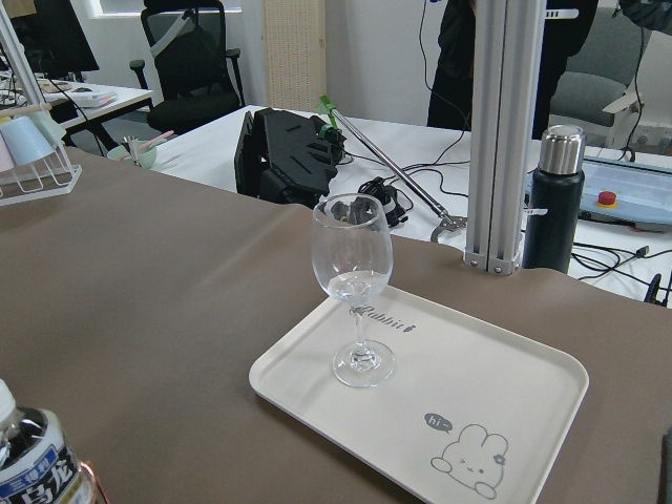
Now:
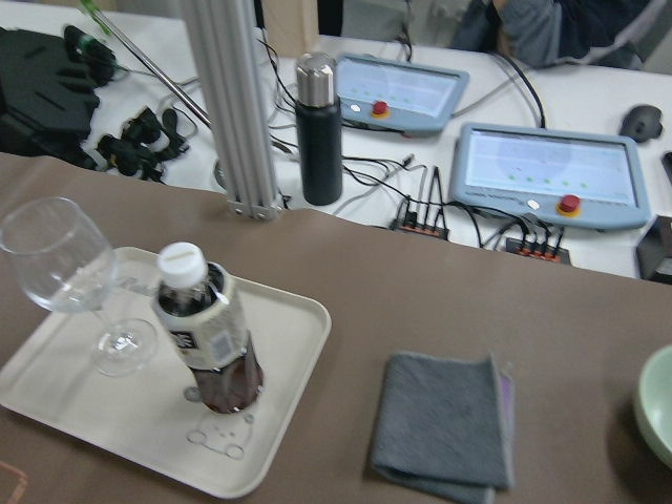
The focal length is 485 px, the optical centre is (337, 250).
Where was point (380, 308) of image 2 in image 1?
[646, 376]
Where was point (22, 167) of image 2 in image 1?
[274, 212]
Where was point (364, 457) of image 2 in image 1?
out of view
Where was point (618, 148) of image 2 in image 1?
out of view
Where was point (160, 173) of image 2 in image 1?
hidden
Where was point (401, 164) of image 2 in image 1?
[634, 253]
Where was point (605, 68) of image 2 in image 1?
out of view
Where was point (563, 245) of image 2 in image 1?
out of view
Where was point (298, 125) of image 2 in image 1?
[534, 194]
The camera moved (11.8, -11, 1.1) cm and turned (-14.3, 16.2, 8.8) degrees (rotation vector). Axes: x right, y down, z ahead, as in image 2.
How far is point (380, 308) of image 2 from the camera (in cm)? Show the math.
In image 1: (646, 376)
Lens distortion: small
Corrected for the turn = (646, 376) rotated by (14.3, -16.2, -8.8) degrees = (479, 212)
Disparity in x = 479 - 380 = 99 px
Pixels from centre = 479 - 337 = 142 px
Depth = (focal length * move right - pixels from centre * move ahead) / disparity = (485 * 11.8 - 142 * 1.1) / 99 = (5723 - 156.2) / 99 = 5566.8 / 99 = 56.2 cm
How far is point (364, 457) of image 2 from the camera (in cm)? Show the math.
In image 1: out of view, so can't triangulate
Estimated depth ≈ 45.3 cm
